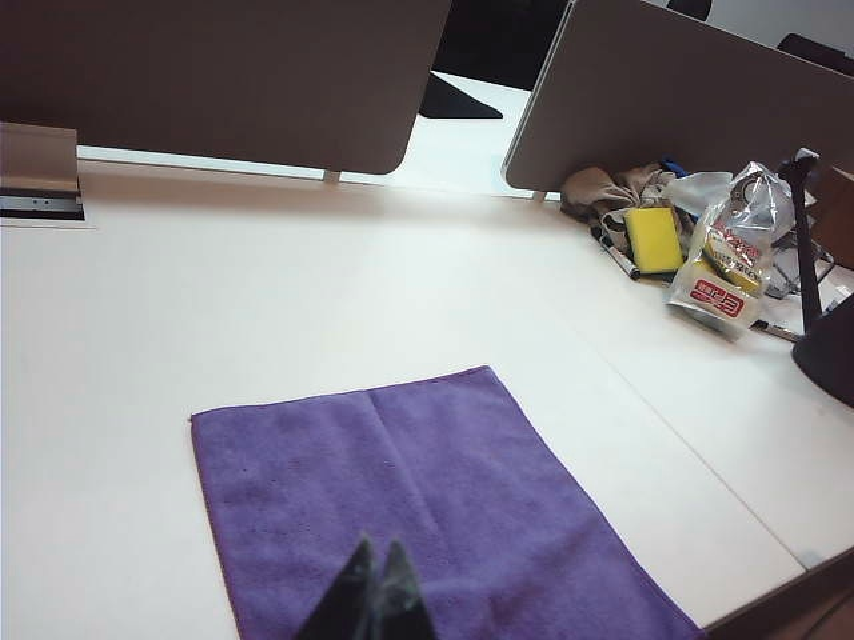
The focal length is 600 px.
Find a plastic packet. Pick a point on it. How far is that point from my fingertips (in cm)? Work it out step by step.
Where the fingertips would meet: pixel (379, 564), depth ≈ 9.5 cm
Plastic packet: pixel (718, 286), depth ≈ 85.5 cm
Forward = object depth - fingertip depth = 85.5 - 9.5 = 76.0 cm
Right of the fingertips ≈ 40.3 cm
Down from the fingertips ≈ -8.8 cm
Total distance = sqrt(forward^2 + right^2 + down^2) = sqrt(76.0^2 + 40.3^2 + (-8.8)^2) = 86.5 cm
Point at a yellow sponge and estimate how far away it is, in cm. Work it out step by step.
Position in the image: (654, 239)
Opposite edges: (646, 208), (661, 272)
Size in pixels = sqrt((661 - 646)^2 + (272 - 208)^2) = 66 px
True size ≈ 10.5 cm
Depth = focal length * true size / size in pixels = 600 * 10.5 / 66 = 95.5 cm
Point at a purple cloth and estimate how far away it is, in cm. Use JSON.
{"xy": [437, 466], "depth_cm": 49.7}
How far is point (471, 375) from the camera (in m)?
0.611
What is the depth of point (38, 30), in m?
0.591
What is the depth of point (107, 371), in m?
0.469
